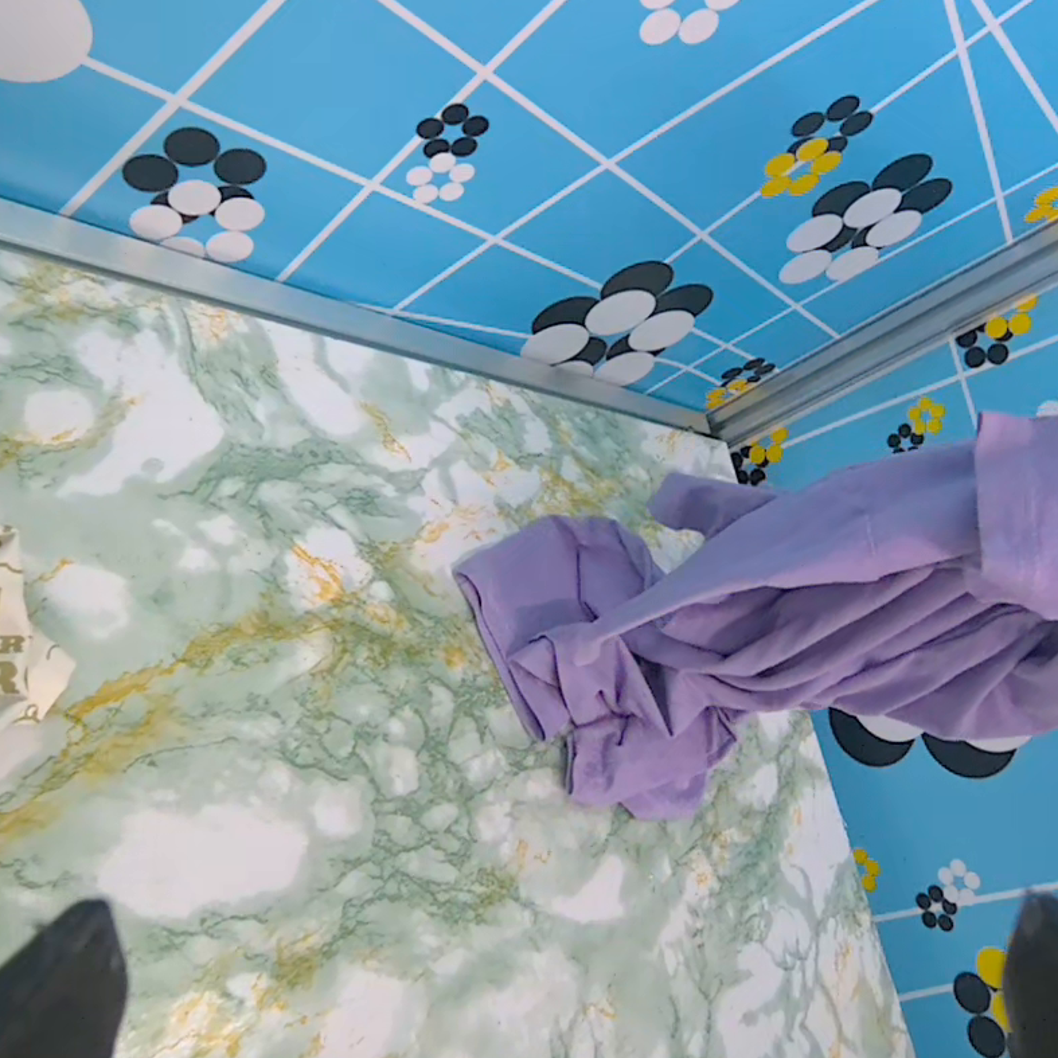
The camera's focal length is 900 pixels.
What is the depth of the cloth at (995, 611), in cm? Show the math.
Actual span: about 13.6 cm
Edges: (954, 446), (1026, 734)
Span in the image = sqrt((1026 - 954)^2 + (734 - 446)^2) = 297 px
Depth = focal length * actual span / span in the image = 900 * 13.6 / 297 = 41.2 cm
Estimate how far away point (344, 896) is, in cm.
39.0
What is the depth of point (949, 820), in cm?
74.3
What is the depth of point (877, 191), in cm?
62.5
